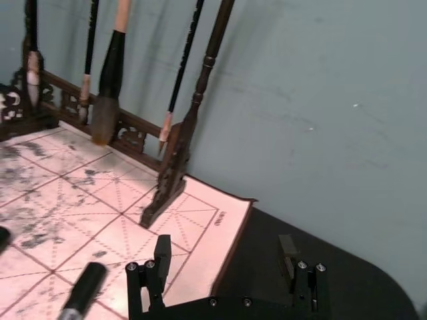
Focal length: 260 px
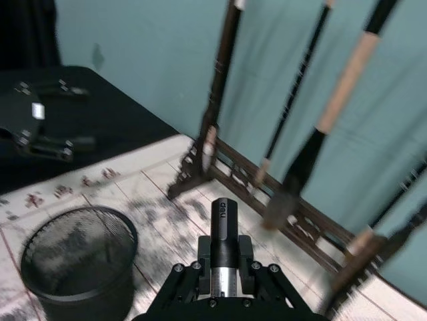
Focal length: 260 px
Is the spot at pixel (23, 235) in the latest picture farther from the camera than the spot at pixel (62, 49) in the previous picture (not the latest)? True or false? false
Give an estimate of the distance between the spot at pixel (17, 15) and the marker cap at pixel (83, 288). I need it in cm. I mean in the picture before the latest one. 50.8 cm
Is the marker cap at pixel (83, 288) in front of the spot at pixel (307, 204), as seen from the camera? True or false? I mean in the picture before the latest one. true
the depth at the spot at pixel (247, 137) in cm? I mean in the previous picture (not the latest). 41.0 cm
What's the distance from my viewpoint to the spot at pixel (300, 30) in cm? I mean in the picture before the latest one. 33.7 cm
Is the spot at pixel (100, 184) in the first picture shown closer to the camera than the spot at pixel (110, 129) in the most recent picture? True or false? true
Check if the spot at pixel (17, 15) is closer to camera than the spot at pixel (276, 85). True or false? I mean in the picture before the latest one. false
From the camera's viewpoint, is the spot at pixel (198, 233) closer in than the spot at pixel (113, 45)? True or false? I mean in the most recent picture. true
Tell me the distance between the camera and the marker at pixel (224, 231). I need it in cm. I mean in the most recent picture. 16.3 cm
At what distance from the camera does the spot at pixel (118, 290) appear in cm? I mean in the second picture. 22.1 cm
